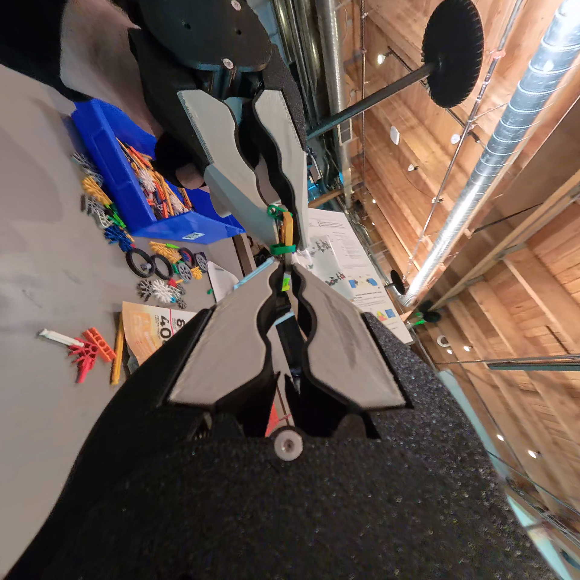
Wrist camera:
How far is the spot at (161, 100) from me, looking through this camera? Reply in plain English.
The depth is 123 mm.

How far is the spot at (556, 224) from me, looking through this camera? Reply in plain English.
The depth is 2644 mm.

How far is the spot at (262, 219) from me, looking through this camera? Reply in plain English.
The depth is 143 mm.

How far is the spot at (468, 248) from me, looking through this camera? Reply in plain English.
The depth is 2576 mm.

